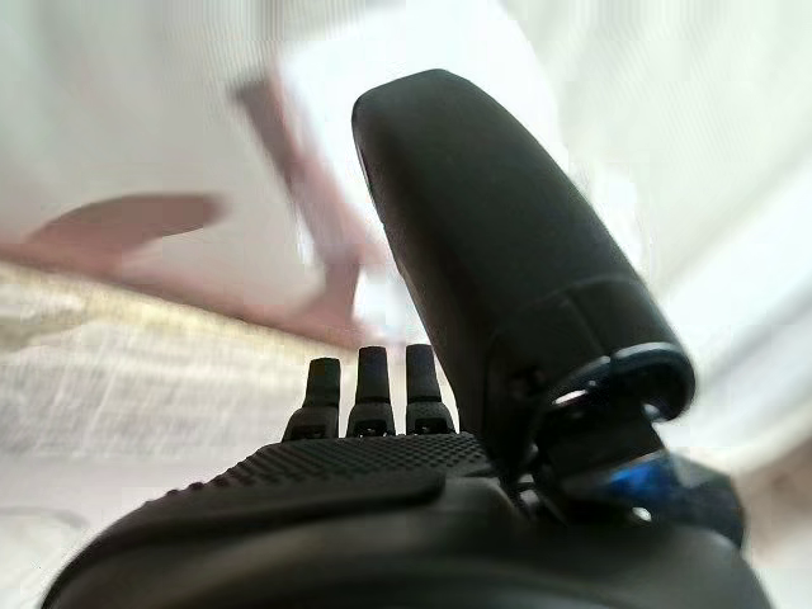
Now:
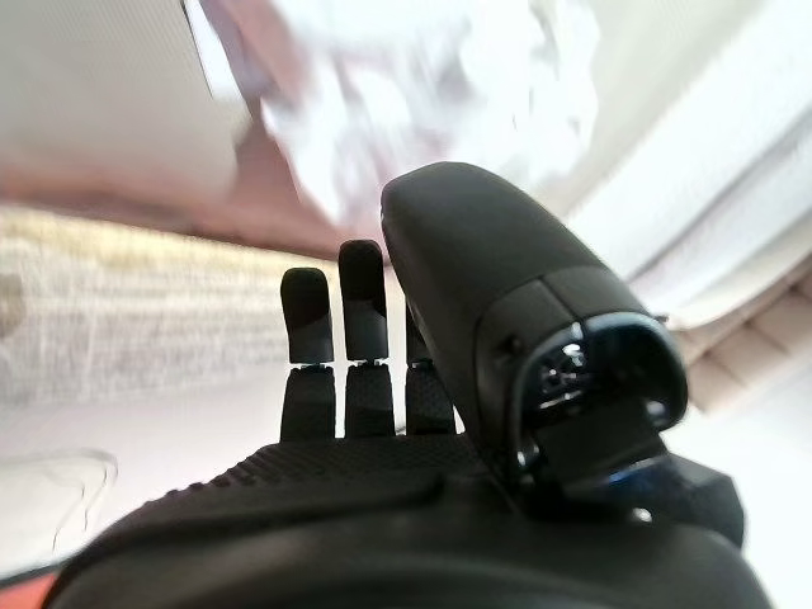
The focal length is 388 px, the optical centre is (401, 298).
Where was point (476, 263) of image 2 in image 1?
on the gripper
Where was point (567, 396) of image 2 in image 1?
on the gripper
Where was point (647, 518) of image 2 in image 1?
on the gripper
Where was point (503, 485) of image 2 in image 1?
on the gripper
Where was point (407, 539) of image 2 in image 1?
on the gripper
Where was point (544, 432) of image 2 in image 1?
on the gripper
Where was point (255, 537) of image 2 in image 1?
on the gripper
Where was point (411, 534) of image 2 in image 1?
on the gripper
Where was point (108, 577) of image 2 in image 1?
on the gripper
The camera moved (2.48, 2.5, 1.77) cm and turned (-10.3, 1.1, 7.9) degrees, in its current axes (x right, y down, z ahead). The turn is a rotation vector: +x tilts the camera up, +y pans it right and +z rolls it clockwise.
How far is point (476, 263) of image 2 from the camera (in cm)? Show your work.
In image 1: it moves with the camera, so can't triangulate
Depth: about 6.1 cm
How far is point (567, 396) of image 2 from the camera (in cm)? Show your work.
In image 1: it moves with the camera, so can't triangulate
Depth: about 5.4 cm
